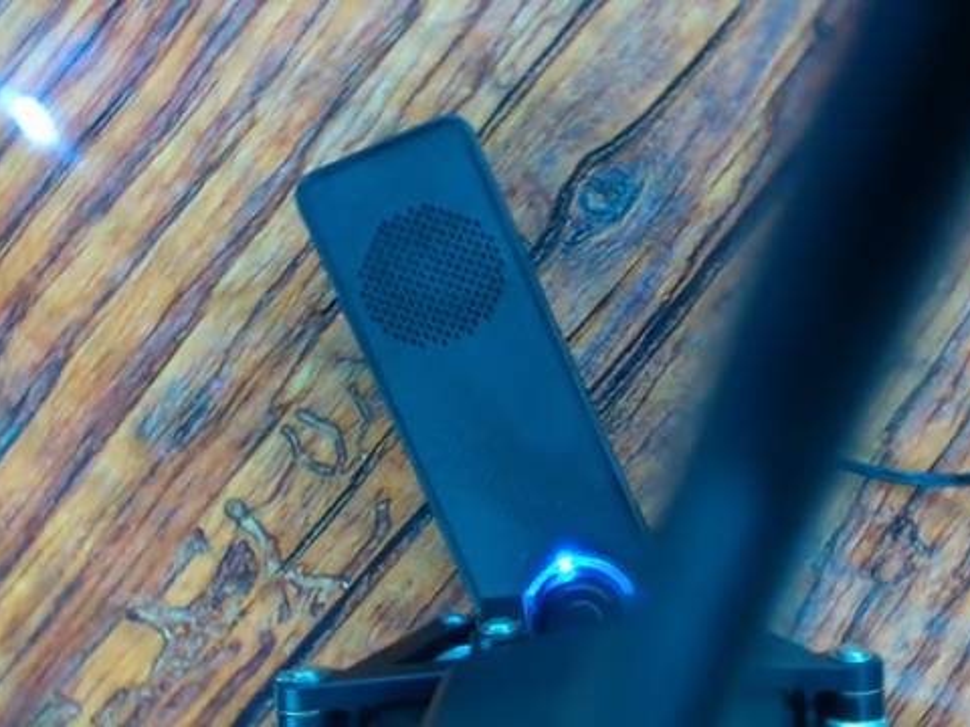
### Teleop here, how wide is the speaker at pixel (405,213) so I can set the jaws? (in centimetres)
About 5.7 cm.

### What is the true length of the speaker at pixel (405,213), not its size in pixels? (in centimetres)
About 13.8 cm.

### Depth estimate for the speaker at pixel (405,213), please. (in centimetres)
About 27.9 cm.

